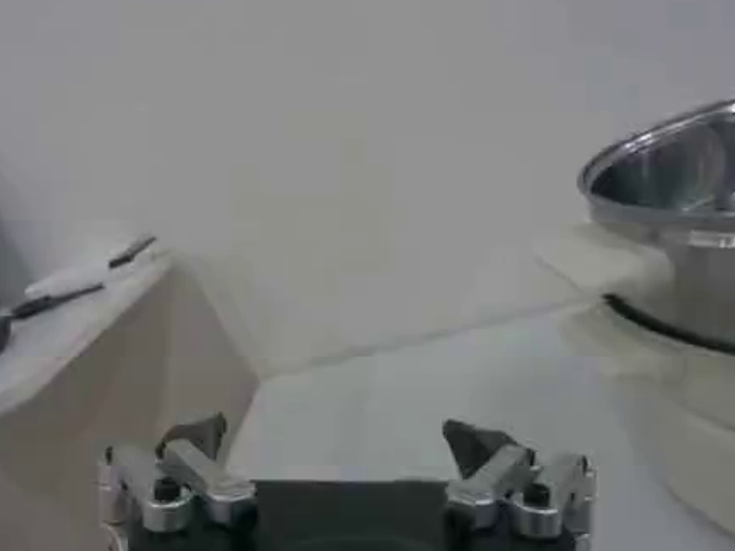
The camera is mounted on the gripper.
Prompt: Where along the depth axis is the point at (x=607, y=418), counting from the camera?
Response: That's 50.4 cm.

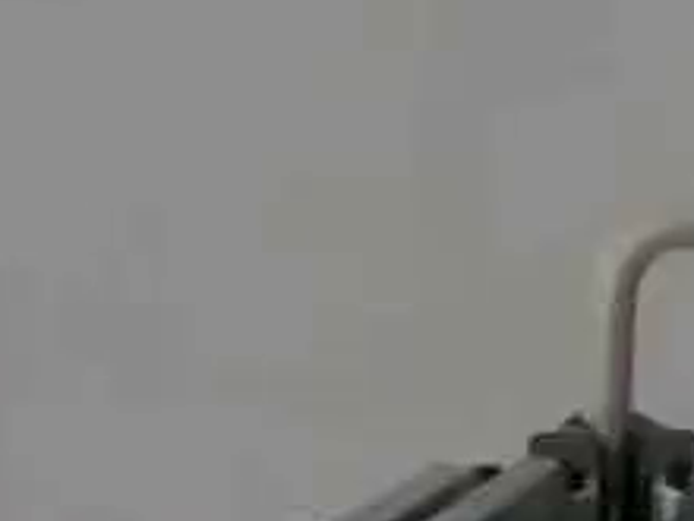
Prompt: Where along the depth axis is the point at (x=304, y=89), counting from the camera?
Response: That's 50.5 cm.

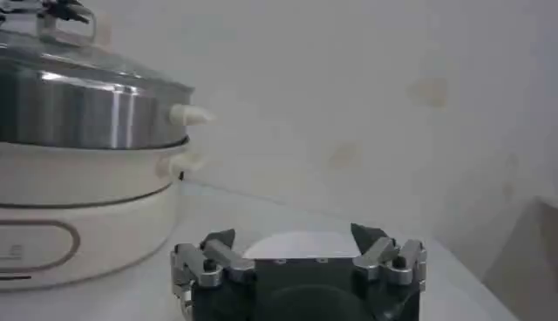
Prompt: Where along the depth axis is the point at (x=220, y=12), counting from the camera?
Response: That's 60.9 cm.

